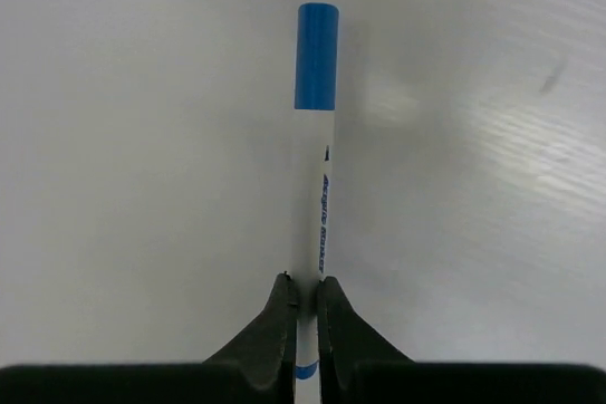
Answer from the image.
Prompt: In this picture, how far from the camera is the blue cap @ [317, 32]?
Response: I'd estimate 122 millimetres.

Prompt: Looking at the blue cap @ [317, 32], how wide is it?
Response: 11 millimetres or so.

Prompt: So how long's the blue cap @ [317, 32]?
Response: around 29 millimetres

